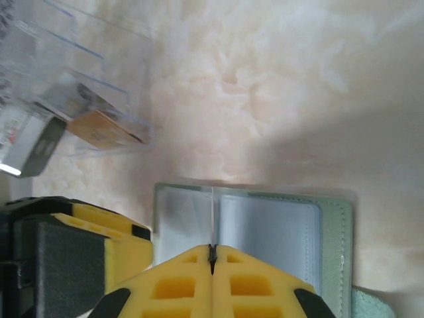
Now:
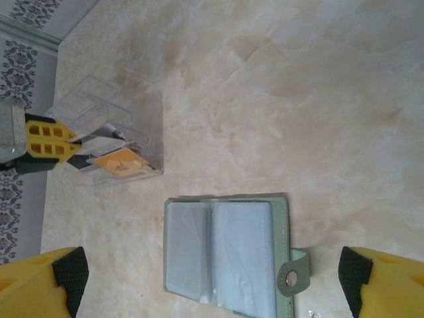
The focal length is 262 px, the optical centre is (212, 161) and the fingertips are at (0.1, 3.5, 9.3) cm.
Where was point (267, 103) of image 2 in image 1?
[322, 28]
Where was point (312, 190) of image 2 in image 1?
[405, 192]
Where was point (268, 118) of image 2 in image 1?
[321, 56]
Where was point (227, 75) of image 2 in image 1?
out of view
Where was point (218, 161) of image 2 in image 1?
[230, 130]
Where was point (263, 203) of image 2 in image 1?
[306, 204]
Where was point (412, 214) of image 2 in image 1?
out of view
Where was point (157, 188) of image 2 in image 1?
[145, 165]
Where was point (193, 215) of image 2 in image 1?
[194, 209]
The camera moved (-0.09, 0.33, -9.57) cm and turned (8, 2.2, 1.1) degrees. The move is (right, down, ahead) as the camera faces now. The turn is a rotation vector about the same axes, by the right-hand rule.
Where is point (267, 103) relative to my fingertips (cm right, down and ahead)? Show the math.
Same point in image 1: (322, 28)
Lens distortion: small
With the camera's turn undone = (322, 28) rotated by (-8, -2.2, -1.1) degrees = (302, 71)
Parallax in x = 302 - 267 = 35 px
Pixels from centre = 302 - 212 = 90 px
Depth = (focal length * move right - pixels from centre * move ahead) / parallax = (262 * (-0.09) - 90 * (-9.57)) / 35 = (-23.58 - (-861.3)) / 35 = 837.72 / 35 = 23.9 cm
Right of the camera = (x - centre x) * depth / focal length = (267 - 212) * 23.9 / 262 = 5.0 cm
Down from the camera = (y - centre y) * depth / focal length = (103 - 161) * 23.9 / 262 = -5.3 cm
From the fingertips = (right, down, depth) - fingertips = (5.0, -5.3, 23.9) - (0.1, 3.5, 9.3) = (4.9, -8.8, 14.6) cm
Would closing now pinch that exact spot? no
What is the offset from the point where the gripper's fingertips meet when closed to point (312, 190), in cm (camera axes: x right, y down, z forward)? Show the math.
Same point in image 1: (405, 192)
Lens distortion: small
With the camera's turn undone = (405, 192) rotated by (-8, -2.2, -1.1) degrees = (395, 225)
Parallax in x = 395 - 312 = 83 px
Pixels from centre = 395 - 212 = 183 px
Depth = (focal length * move right - pixels from centre * move ahead) / parallax = (262 * (-0.09) - 183 * (-9.57)) / 83 = (-23.58 - (-1751.31)) / 83 = 1727.73 / 83 = 20.8 cm
Right of the camera = (x - centre x) * depth / focal length = (312 - 212) * 20.8 / 262 = 7.9 cm
Down from the camera = (y - centre y) * depth / focal length = (190 - 161) * 20.8 / 262 = 2.3 cm
From the fingertips = (right, down, depth) - fingertips = (7.9, 2.3, 20.8) - (0.1, 3.5, 9.3) = (7.8, -1.2, 11.5) cm
Would closing now pinch that exact spot? no
